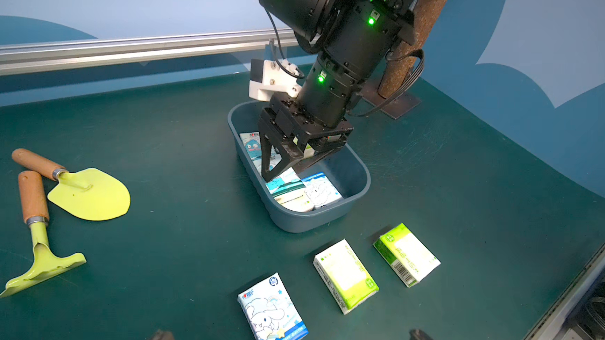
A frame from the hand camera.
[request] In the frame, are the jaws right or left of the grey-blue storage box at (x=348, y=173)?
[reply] left
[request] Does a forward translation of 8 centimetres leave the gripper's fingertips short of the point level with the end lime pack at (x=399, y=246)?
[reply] yes
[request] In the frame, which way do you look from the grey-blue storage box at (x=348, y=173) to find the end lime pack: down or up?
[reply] down
